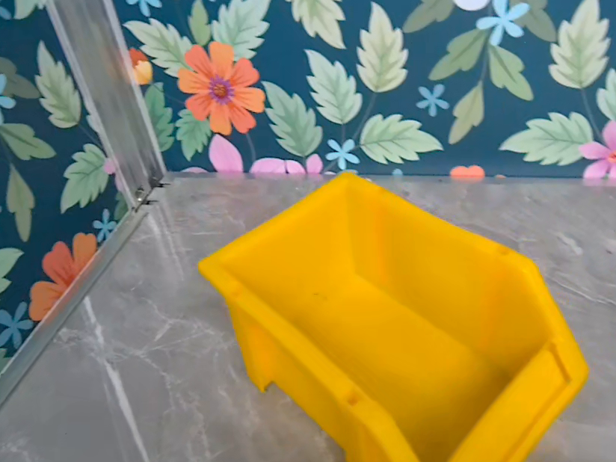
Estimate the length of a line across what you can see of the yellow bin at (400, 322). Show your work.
Physical span ~ 18.4 cm
Edge pixels: (252, 231), (534, 444)
Span in pixels = sqrt((534 - 252)**2 + (444 - 231)**2) = 353 px
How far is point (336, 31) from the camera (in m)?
0.45
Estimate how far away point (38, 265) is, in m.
0.43
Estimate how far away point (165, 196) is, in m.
0.50
